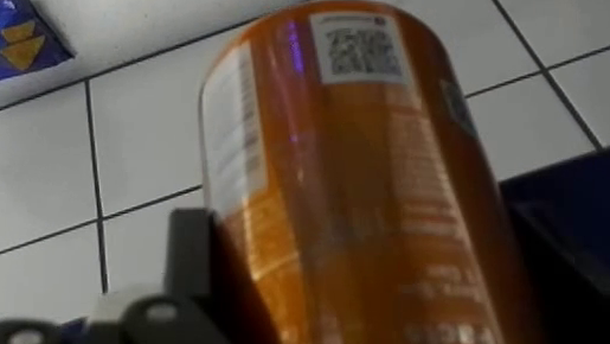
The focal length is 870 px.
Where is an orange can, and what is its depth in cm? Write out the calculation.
Location: (350, 179)
Edges: (239, 282), (499, 197)
Apparent size = sqrt((499 - 239)^2 + (282 - 197)^2) = 274 px
Real size: about 4.5 cm
Depth = focal length * real size / apparent size = 870 * 4.5 / 274 = 14.3 cm
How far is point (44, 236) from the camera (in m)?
0.769
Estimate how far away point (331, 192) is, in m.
0.135
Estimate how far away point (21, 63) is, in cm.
82.1
